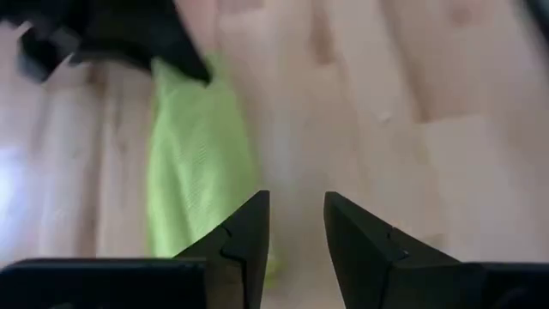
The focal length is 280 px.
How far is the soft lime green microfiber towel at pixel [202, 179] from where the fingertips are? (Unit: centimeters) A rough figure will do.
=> 8 cm
